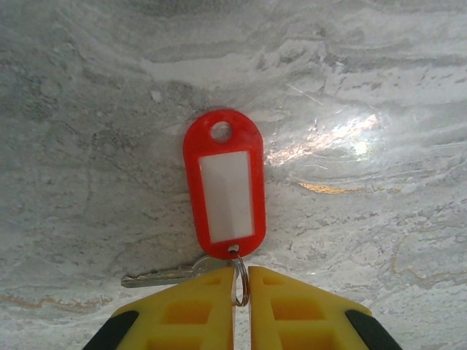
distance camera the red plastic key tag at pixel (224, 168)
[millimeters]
The red plastic key tag at pixel (224, 168) sits about 83 mm away.
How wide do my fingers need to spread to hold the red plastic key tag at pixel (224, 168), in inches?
Something like 0.9 in.
